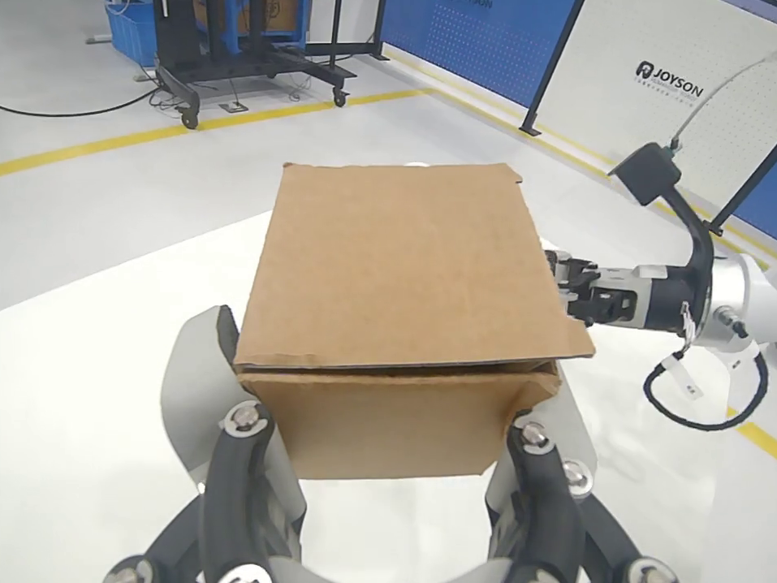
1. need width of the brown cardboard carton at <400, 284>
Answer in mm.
roughly 84 millimeters
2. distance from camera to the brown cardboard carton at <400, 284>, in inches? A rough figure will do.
roughly 4 inches
